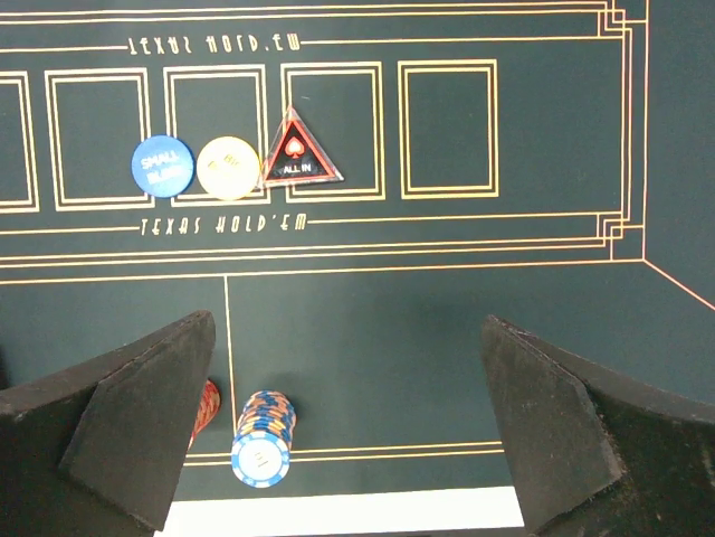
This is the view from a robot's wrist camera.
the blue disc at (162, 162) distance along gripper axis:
7.9 in.
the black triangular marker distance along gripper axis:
7.9 in.
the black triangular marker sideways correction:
Left: 1.7 in.
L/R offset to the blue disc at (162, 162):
Left: 5.8 in.
